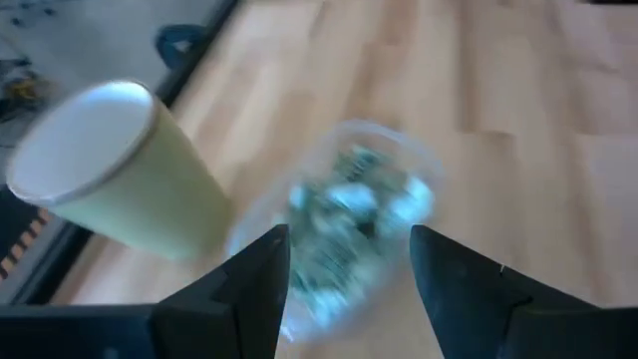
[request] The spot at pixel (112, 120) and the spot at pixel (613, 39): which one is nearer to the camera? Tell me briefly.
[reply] Should be the spot at pixel (112, 120).
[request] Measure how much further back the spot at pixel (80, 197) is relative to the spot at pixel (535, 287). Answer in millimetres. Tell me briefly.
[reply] The spot at pixel (80, 197) is farther by 104 mm.
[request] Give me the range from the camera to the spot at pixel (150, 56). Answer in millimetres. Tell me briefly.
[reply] About 2168 mm from the camera.
